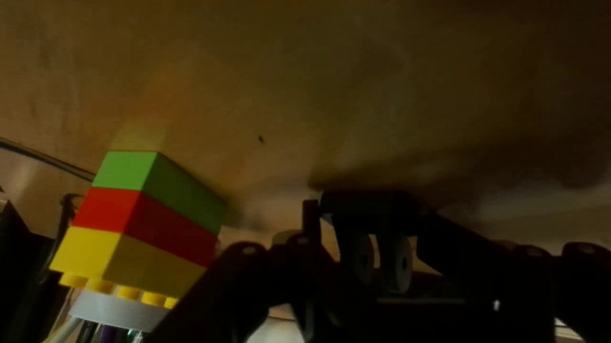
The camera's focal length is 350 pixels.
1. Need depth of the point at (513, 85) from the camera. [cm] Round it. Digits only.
8
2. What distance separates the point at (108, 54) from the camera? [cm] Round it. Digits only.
10
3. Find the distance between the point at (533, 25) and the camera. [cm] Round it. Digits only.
6
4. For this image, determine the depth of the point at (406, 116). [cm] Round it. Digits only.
9
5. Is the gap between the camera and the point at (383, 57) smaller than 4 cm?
No.
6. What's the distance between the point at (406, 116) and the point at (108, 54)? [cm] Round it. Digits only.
8
